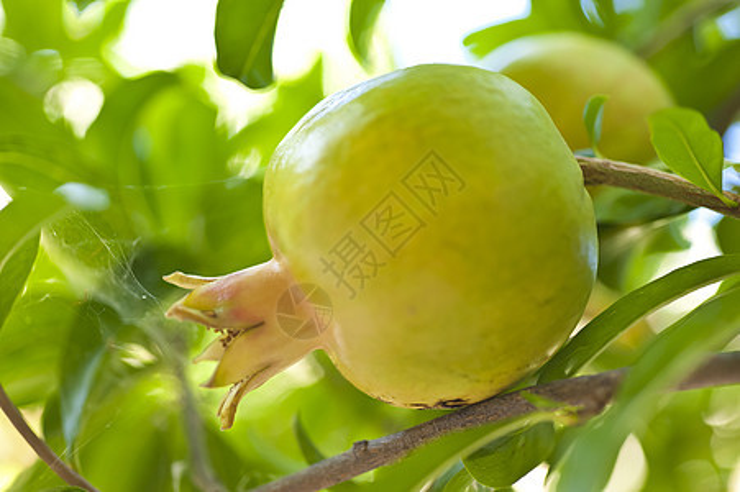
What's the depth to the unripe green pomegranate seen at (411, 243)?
27.4 centimetres
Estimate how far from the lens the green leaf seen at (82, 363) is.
34.3 centimetres
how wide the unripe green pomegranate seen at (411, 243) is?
7.6 centimetres
